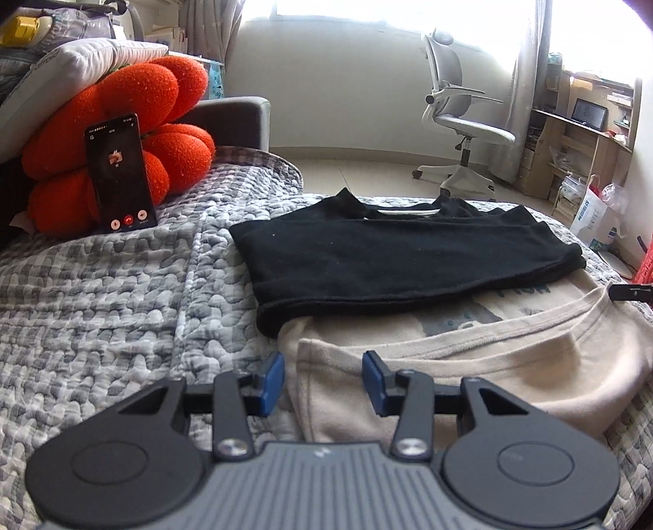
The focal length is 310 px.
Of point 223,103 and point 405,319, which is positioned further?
point 223,103

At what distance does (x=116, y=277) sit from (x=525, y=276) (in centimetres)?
42.0

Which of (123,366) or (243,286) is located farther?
(243,286)

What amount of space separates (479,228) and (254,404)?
13.19 inches

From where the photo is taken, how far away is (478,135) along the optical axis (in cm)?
138.3

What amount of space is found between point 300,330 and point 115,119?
0.360 metres

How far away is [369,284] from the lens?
0.751 feet

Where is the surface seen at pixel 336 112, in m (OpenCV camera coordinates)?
(0.103, -1.224, 1.879)

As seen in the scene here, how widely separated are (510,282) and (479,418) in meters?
0.235

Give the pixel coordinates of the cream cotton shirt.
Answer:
(469, 359)

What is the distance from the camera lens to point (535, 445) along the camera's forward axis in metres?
0.051

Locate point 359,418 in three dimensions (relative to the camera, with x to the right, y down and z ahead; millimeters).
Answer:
(19, 65, 141)

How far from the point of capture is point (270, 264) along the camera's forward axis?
0.231 m

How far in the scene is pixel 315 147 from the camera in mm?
2023

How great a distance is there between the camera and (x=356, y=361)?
0.531ft

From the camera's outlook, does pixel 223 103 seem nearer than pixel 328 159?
Yes

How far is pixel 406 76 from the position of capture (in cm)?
172.6

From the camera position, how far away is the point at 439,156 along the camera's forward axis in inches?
82.86
